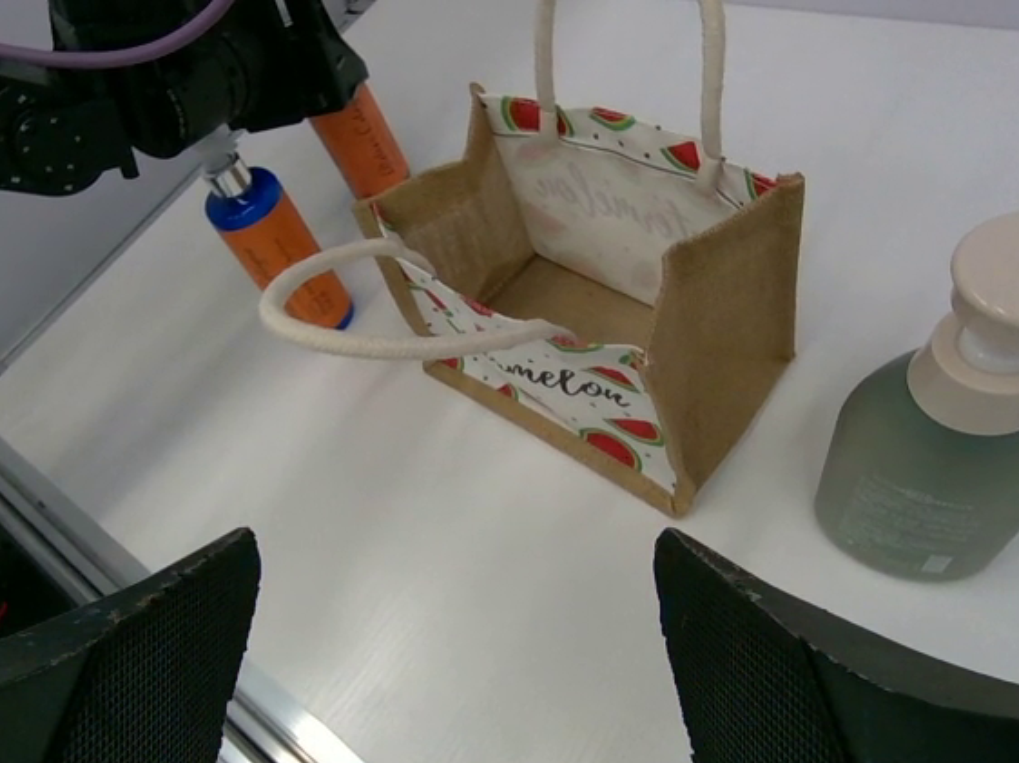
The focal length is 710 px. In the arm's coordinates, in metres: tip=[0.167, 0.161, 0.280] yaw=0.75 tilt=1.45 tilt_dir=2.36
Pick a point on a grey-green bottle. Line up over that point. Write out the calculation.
Grey-green bottle: at (934, 464)
Going straight down, the gripper lands at: (601, 751)
Offset right in the image ≈ 0.155 m
Offset up in the image ≈ 0.081 m
Image right, in the arm's axes = (cos(yaw), sin(yaw)) = (cos(0.75), sin(0.75)) = (0.732, 0.682)
Image up, in the arm's axes = (-sin(yaw), cos(yaw)) = (-0.682, 0.732)
Move = offset right × image right + offset up × image up = 0.155 × (0.732, 0.682) + 0.081 × (-0.682, 0.732) = (0.058, 0.165) m
Goal = tip + move = (0.167, 0.161) + (0.058, 0.165) = (0.225, 0.326) m
Distance to move = √(0.058² + 0.165²) = 0.175 m
Already lined up (within 0.02 m)? 0.175 ≥ 0.02, so no
